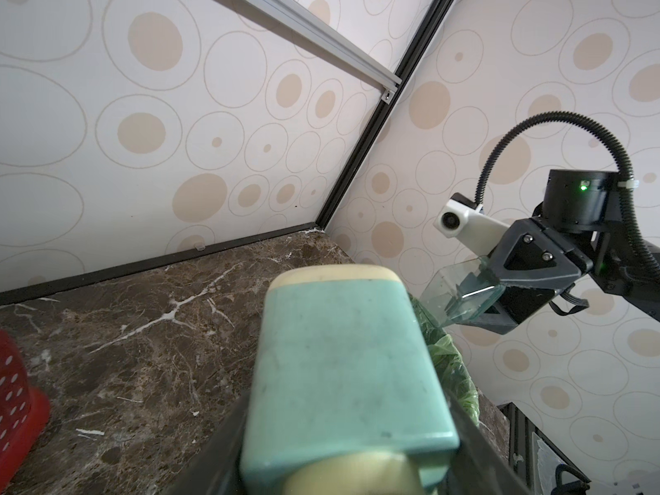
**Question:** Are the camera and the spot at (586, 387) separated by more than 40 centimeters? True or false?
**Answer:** True

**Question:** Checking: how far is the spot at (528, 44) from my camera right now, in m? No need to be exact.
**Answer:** Approx. 0.56 meters

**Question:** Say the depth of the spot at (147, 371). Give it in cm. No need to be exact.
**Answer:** Approx. 39 centimeters

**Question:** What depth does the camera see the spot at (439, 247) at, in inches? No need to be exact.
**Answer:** Approx. 29 inches

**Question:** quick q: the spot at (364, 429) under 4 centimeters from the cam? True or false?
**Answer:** False

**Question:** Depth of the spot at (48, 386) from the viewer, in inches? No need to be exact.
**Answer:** Approx. 13 inches

